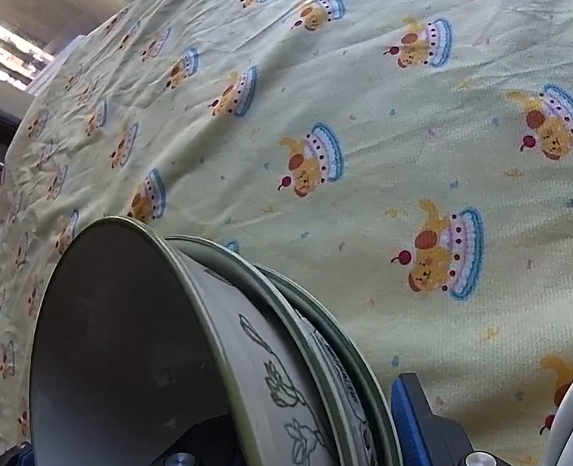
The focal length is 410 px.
the spot at (124, 68) distance to camera:
14.0 in.
the spot at (117, 449) vs the spot at (418, 243) nearer:
The spot at (117, 449).
true distance the spot at (418, 243) to the spot at (430, 157):
1.6 in.
closer to camera (the spot at (125, 392) vs the spot at (86, 64)):
The spot at (125, 392).
the spot at (430, 157) camera range:
6.6 in.
the spot at (6, 223) camera range:
16.6 in.
